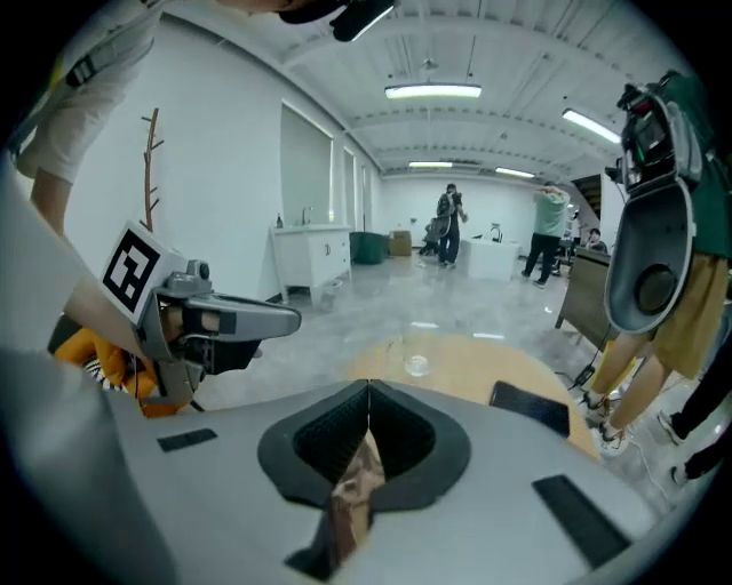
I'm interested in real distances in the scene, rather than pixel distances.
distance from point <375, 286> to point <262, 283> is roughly 1.34 metres
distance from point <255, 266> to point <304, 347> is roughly 0.99 metres
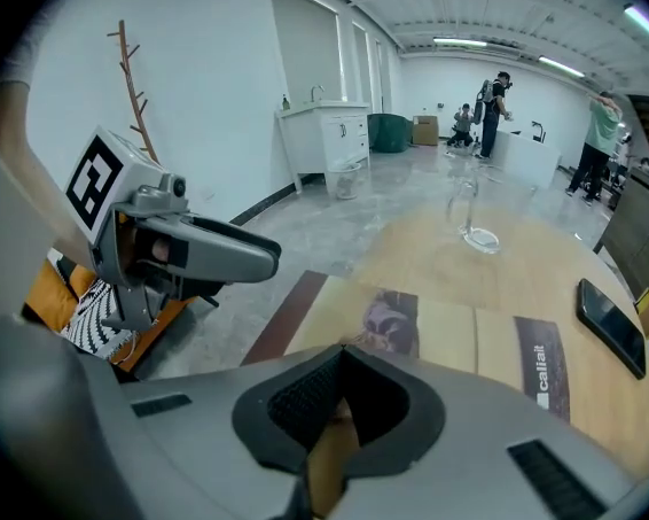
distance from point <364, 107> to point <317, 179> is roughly 1.03 metres
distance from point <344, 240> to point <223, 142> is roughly 1.19 metres
